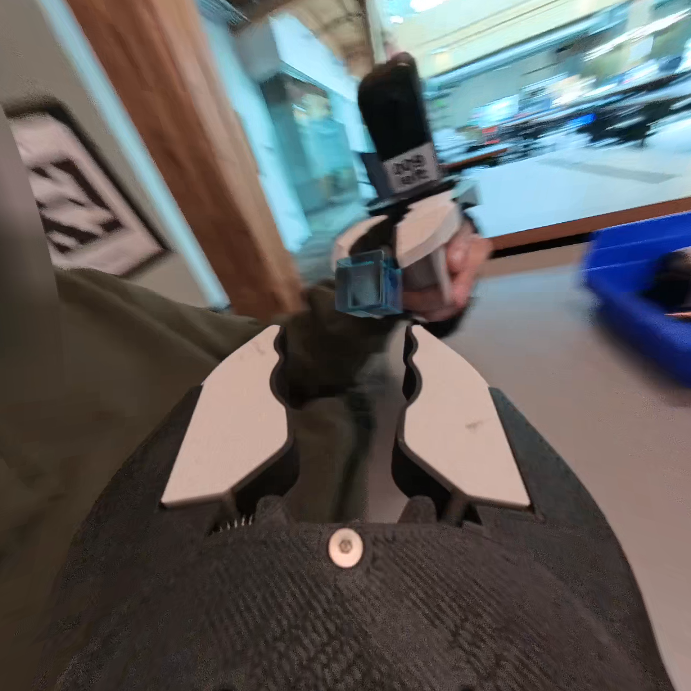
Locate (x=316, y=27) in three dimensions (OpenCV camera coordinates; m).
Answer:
(-0.469, -5.214, 4.754)

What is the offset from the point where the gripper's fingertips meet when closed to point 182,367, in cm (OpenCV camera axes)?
(-18.9, 3.3, 19.1)

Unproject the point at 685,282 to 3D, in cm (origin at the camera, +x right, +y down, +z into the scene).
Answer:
(39.1, -7.2, 33.3)

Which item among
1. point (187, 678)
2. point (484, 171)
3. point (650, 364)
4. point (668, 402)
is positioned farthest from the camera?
point (484, 171)

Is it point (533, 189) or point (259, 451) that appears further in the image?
point (533, 189)

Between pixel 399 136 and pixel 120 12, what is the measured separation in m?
0.686

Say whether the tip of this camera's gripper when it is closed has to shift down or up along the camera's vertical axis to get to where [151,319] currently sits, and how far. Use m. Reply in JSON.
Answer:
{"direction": "up", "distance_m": 0.024}

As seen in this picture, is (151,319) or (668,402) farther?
(151,319)

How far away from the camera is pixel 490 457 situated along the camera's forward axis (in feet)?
0.228

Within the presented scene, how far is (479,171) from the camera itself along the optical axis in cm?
158.8

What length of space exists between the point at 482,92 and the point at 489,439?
6.464 meters

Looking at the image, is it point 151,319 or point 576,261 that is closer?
point 151,319

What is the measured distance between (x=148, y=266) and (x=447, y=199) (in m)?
0.751

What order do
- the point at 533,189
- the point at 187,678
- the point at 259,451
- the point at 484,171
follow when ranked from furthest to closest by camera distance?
1. the point at 484,171
2. the point at 533,189
3. the point at 259,451
4. the point at 187,678

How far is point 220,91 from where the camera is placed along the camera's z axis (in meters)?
0.656

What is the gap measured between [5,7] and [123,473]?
3.884 m

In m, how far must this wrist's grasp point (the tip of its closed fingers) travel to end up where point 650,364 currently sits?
0.363

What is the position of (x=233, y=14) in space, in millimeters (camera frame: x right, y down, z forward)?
(-1431, -4229, 3701)

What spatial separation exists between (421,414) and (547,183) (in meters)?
1.184

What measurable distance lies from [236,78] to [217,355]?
547.8 cm

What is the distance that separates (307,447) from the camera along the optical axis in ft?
0.933

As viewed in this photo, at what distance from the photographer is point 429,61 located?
4.566 metres

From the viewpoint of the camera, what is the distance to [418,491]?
0.071 meters

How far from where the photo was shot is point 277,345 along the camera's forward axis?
112 mm

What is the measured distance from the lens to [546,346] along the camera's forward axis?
37.5 cm

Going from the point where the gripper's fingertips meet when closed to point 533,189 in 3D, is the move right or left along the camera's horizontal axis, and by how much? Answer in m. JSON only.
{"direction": "right", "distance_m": 0.590}

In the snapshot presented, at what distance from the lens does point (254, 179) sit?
2.451ft
